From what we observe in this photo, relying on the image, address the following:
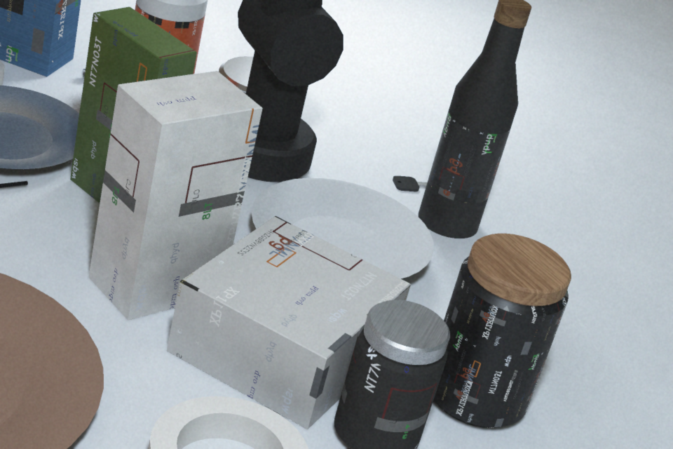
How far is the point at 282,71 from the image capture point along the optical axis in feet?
4.17

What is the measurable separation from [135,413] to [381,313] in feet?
0.63

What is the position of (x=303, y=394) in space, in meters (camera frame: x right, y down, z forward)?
(-0.024, 0.125, 1.023)

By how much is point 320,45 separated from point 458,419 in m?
0.39

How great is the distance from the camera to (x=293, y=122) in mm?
1327

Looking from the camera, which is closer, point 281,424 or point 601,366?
point 281,424

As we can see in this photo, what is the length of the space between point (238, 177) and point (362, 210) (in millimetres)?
239

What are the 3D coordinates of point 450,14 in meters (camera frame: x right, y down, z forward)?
(0.148, -0.272, 1.798)

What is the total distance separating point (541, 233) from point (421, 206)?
0.416 ft

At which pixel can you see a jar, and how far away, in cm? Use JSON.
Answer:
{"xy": [501, 328], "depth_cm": 102.7}

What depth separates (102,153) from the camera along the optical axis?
1.21 m

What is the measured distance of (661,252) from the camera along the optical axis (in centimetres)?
138.4

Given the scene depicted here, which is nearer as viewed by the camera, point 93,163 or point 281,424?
point 281,424

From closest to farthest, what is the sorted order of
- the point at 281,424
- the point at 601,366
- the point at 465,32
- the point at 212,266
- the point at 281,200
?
the point at 281,424, the point at 212,266, the point at 601,366, the point at 281,200, the point at 465,32

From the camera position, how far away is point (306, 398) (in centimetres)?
102.3

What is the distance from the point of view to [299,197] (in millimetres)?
1292

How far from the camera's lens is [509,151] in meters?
1.50

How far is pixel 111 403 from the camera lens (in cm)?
101.2
